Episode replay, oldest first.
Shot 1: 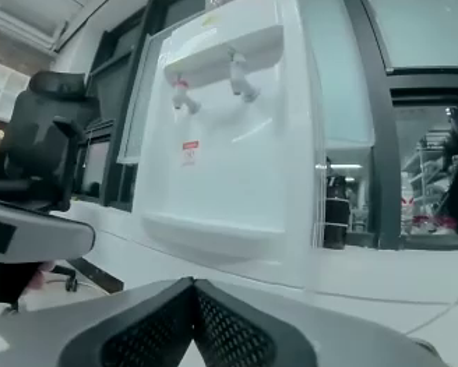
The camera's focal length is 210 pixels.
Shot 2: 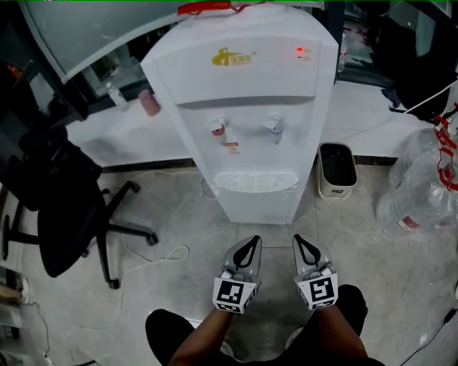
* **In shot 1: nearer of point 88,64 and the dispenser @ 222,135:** dispenser @ 222,135
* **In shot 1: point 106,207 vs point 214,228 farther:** point 106,207
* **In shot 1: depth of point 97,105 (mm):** 993
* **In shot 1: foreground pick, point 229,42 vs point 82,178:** point 229,42
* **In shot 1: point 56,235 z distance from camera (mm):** 104
